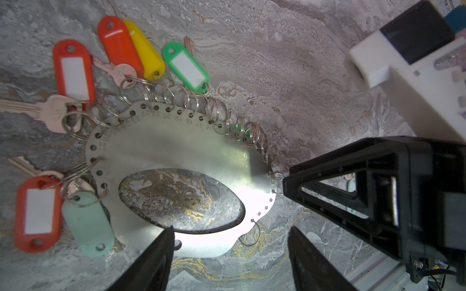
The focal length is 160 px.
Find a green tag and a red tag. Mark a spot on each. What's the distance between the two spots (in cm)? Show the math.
Green tag: at (185, 66), depth ≈ 15.0 cm
Red tag: at (112, 29), depth ≈ 12.8 cm
Gap across the image ≈ 5.3 cm
Depth gap = 15.0 − 12.8 = 2.2 cm
Straight-line distance = √(gap across the image² + depth gap²) = √(5.3² + 2.2²) = 5.7 cm
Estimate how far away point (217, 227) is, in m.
0.163
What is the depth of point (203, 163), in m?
0.157
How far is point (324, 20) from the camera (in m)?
0.225
